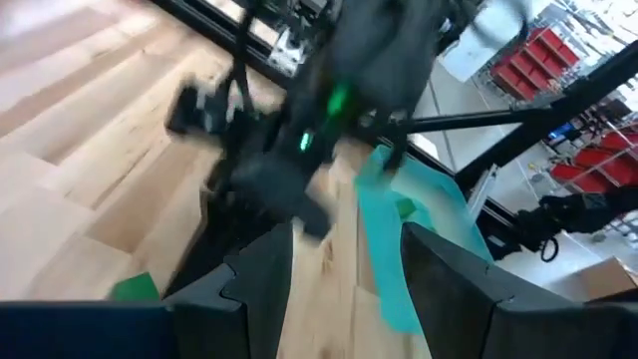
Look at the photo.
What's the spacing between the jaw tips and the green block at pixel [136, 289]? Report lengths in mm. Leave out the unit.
216

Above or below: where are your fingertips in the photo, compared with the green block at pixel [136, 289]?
above

